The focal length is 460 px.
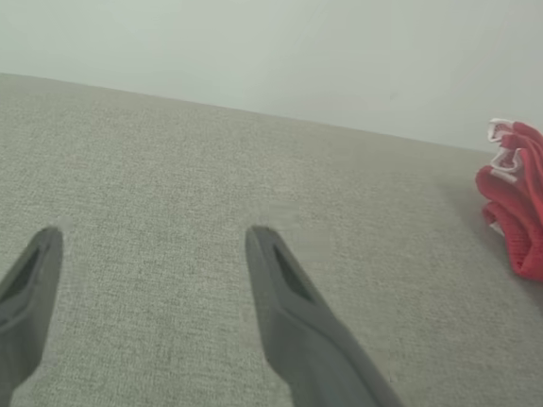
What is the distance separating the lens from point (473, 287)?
0.30m

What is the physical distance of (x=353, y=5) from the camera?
62.1 centimetres

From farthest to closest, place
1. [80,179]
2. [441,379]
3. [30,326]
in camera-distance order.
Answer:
1. [80,179]
2. [441,379]
3. [30,326]

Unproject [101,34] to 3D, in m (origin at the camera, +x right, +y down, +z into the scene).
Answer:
(-0.225, -0.231, 0.591)

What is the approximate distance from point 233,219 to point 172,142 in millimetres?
109

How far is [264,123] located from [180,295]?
256 mm

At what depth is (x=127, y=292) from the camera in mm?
221

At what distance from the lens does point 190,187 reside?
12.16 inches

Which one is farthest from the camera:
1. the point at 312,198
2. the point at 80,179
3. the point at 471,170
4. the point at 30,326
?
the point at 471,170

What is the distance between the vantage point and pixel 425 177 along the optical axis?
1.370 ft

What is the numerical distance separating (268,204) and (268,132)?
13.1 cm

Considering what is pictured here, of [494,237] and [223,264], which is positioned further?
[494,237]

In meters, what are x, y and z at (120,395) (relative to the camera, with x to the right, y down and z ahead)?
(-0.062, 0.081, 0.179)

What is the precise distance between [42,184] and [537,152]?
0.32 m

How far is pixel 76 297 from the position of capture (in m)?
0.21

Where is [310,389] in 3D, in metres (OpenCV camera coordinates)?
(0.006, 0.030, 0.075)

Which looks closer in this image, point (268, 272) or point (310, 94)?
point (268, 272)

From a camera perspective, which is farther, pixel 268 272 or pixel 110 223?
pixel 110 223

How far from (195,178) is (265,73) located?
369 millimetres

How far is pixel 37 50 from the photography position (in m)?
0.59

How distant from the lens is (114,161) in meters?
0.31

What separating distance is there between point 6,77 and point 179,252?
13.26 inches

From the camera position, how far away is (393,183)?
388mm
